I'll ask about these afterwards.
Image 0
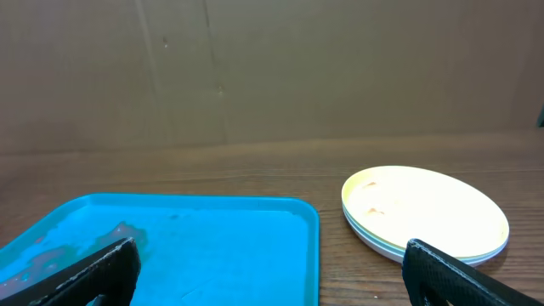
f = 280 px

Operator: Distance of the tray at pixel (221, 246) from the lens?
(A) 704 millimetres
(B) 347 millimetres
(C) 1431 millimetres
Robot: B
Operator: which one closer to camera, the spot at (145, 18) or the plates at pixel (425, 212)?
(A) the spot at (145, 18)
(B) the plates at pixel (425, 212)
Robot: B
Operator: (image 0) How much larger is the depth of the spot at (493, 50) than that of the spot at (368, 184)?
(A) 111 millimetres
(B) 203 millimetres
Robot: A
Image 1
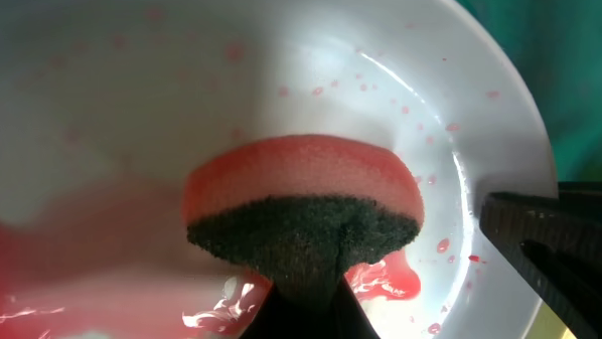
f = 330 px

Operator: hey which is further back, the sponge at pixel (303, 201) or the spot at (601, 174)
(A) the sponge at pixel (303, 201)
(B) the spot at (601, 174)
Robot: B
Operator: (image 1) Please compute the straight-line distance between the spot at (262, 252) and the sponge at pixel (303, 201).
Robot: 16 millimetres.
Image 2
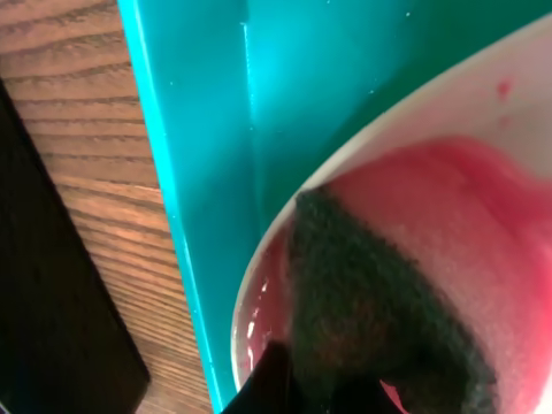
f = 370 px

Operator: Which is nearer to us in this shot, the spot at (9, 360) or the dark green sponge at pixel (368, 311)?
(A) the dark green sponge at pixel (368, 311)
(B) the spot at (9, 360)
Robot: A
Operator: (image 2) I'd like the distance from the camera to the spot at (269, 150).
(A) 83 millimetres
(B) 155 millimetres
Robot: A
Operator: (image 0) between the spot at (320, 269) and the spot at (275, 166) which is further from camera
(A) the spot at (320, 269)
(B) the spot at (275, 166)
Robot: B
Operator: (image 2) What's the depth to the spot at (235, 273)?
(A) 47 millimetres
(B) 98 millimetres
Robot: B
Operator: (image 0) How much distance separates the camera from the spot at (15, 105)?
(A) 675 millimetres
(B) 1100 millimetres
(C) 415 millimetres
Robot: A
